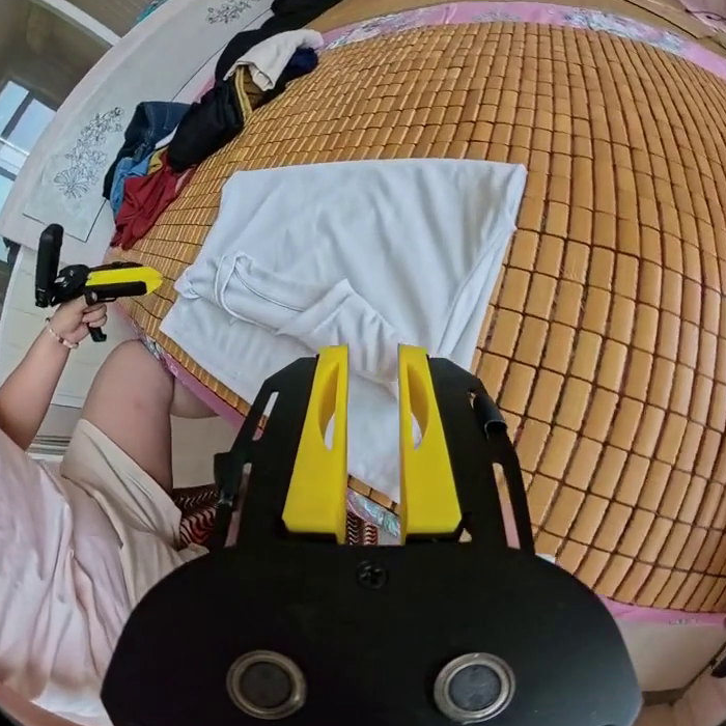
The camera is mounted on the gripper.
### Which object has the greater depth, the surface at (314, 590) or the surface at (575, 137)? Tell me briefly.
That's the surface at (575, 137).

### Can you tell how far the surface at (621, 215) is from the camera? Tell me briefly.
I'd say 186 millimetres.

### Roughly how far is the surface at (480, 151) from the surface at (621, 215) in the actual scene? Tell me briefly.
Best guess: 172 millimetres.

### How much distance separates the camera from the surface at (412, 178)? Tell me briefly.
Approximately 285 millimetres.

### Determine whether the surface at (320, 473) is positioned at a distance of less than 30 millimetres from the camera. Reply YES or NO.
NO

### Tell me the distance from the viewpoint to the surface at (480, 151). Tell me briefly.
The surface at (480, 151) sits about 263 millimetres away.

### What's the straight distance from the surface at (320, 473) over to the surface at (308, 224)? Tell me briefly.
Close to 345 millimetres.

